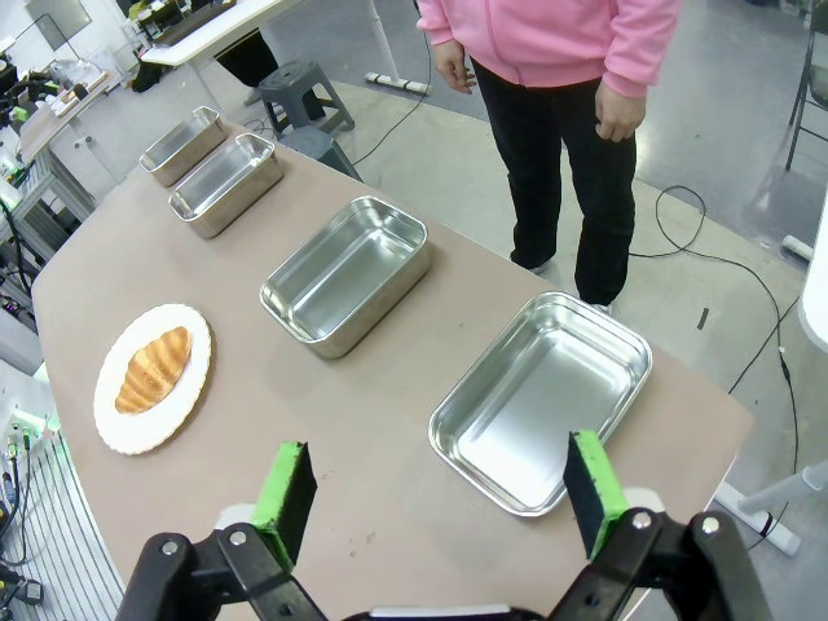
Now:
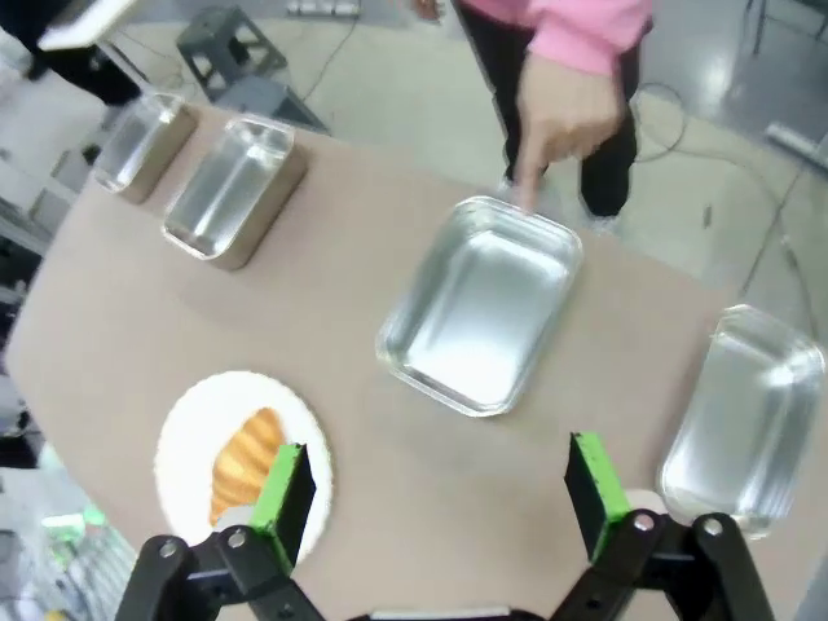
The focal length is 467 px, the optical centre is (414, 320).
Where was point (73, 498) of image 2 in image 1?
[44, 406]
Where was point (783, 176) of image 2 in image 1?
[791, 287]
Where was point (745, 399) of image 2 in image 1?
[570, 394]
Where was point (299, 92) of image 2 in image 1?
[356, 153]
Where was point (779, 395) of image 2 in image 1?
[613, 399]
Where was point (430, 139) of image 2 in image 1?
[458, 213]
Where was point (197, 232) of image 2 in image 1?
[195, 210]
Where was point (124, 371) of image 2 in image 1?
[111, 298]
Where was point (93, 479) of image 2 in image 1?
[60, 372]
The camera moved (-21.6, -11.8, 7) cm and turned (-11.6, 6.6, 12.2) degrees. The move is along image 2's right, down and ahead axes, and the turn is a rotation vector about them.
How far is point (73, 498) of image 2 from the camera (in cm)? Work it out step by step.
Same point in image 1: (44, 406)
Lens distortion: too large to triangulate
Estimated depth ≈ 65.1 cm
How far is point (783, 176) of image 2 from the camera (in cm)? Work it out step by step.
Same point in image 1: (791, 287)
Lens distortion: too large to triangulate
Estimated depth ≈ 121.8 cm
